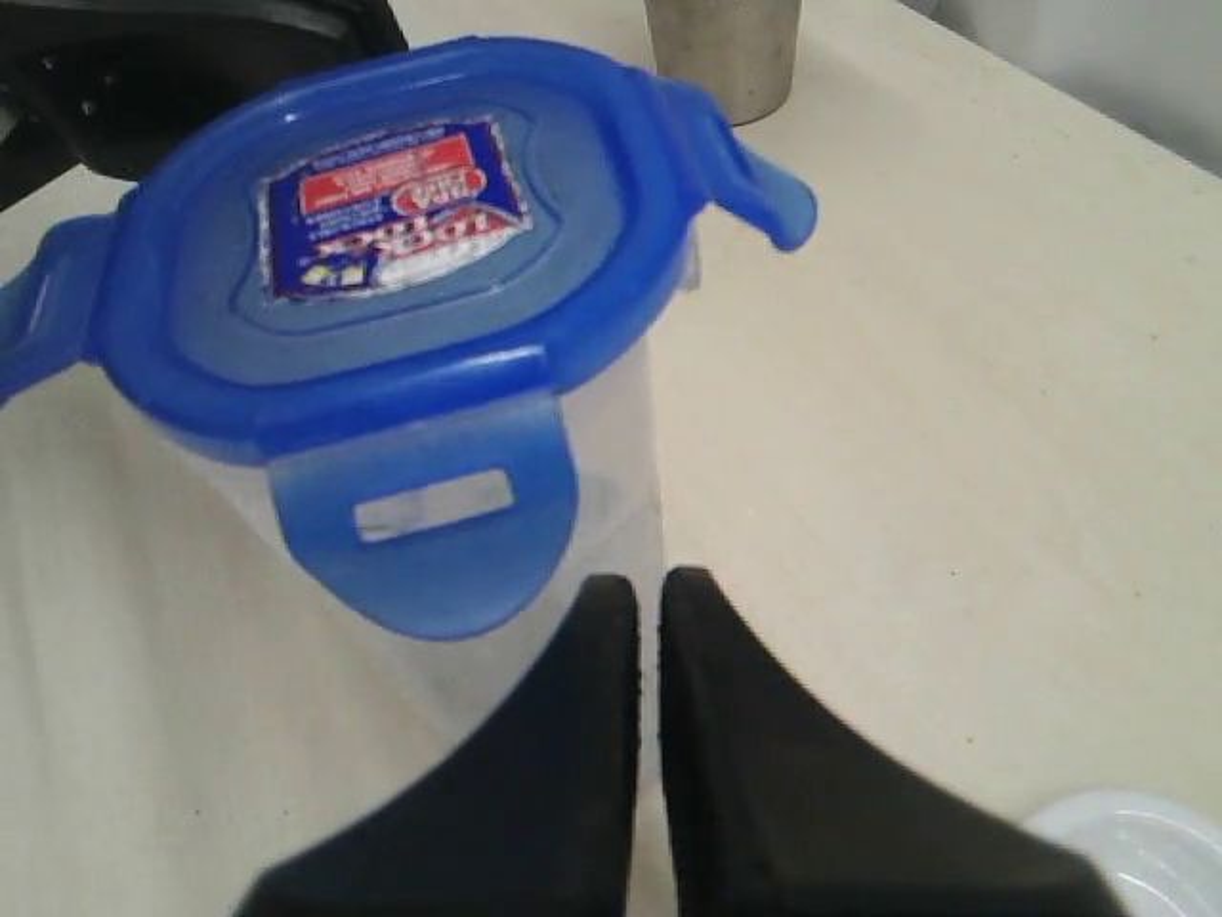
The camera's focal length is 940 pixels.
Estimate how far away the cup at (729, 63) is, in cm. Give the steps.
Actual size ≈ 6.5 cm
Edge pixels: (655, 63), (795, 63)
Apparent size = 795 - 655 = 140 px
Depth = focal length * actual size / apparent size = 940 * 6.5 / 140 = 43.6 cm
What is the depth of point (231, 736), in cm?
27.2
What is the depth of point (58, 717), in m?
0.281
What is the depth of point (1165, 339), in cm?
33.6
